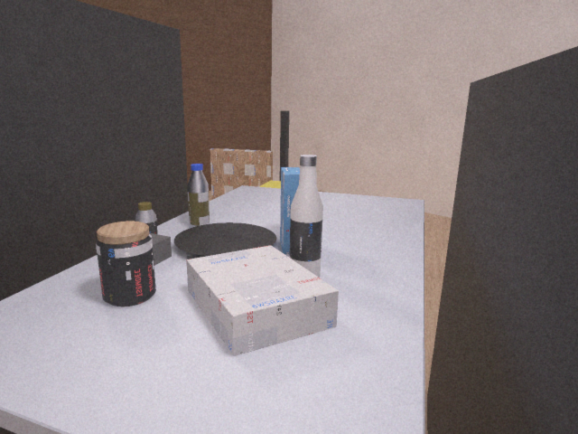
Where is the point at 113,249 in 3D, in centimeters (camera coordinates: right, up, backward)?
(-27.5, -5.1, -61.1)

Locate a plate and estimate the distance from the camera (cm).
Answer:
(223, 238), 97.2 cm

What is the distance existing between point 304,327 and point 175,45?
1303 mm

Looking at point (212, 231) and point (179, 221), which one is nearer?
point (212, 231)

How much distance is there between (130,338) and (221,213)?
2.167 feet

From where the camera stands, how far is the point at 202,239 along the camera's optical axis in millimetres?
962

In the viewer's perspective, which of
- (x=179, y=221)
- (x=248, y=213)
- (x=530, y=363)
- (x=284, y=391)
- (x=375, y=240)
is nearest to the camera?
(x=530, y=363)

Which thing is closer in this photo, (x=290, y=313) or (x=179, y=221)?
(x=290, y=313)

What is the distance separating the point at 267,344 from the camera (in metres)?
0.56

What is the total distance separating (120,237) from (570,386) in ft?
1.85

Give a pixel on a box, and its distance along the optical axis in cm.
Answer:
(260, 297), 56.5 cm

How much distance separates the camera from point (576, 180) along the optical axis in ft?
1.19

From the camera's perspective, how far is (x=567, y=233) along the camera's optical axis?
1.208 ft

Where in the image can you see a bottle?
[307,218]

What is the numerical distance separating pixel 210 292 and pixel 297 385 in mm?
184

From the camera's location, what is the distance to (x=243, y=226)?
1.02m

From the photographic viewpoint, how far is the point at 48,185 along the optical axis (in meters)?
1.01

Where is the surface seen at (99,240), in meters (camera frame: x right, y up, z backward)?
(-0.303, -0.039, -0.622)

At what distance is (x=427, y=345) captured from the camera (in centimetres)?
193.4

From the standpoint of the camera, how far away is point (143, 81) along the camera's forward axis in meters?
1.34
